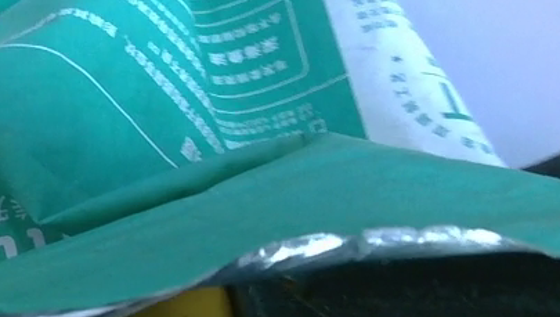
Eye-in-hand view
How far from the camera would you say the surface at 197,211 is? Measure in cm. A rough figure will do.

Maybe 7cm.

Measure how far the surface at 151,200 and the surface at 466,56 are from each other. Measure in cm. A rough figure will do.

Straight line: 61cm.

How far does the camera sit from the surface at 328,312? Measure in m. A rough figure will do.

Around 0.10m.

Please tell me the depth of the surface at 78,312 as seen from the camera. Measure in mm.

53mm, roughly.

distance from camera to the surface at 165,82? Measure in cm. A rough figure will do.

11cm, roughly.

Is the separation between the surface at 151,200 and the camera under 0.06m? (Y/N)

N

